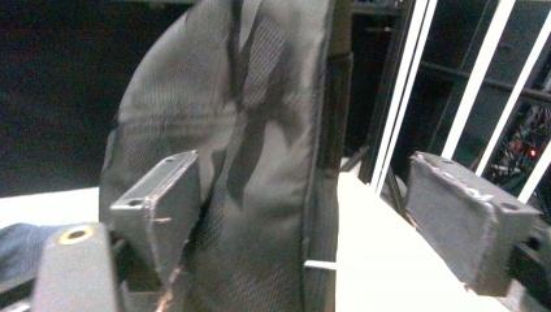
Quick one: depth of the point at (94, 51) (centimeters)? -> 100.1
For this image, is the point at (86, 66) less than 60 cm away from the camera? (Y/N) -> N
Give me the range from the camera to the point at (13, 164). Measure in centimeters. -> 110.3
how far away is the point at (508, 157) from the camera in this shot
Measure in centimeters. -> 141.7
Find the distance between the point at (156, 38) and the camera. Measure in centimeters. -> 104.1
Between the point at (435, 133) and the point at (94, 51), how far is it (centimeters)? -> 155.7
